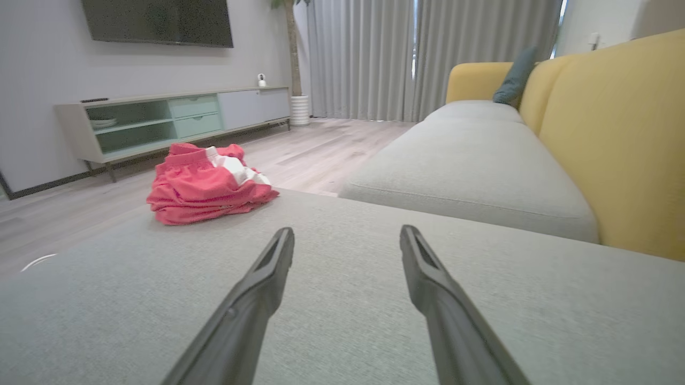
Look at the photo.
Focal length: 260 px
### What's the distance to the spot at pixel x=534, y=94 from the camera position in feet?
5.0

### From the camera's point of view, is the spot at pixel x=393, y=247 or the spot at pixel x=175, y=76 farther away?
spot at pixel x=175, y=76

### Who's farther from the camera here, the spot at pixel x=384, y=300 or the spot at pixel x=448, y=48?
spot at pixel x=448, y=48

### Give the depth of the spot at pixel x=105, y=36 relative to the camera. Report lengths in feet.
5.6

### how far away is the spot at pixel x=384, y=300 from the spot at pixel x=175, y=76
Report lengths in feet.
9.3

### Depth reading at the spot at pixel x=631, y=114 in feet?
1.6

